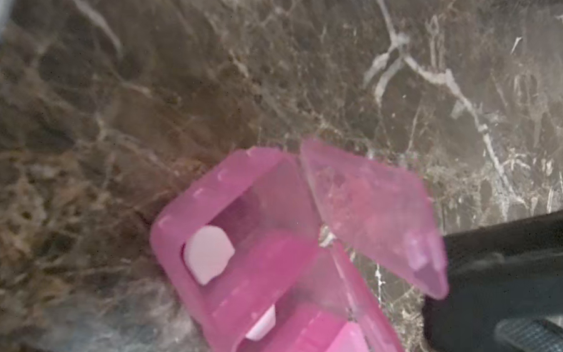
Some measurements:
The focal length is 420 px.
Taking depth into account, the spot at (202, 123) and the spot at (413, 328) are 145 mm apart.
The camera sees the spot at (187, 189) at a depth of 109 mm.
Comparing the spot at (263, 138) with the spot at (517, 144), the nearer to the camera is the spot at (263, 138).
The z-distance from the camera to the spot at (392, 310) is 184 mm.
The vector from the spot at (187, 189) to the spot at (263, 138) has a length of 29 mm.
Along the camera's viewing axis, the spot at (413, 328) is 199 mm out.
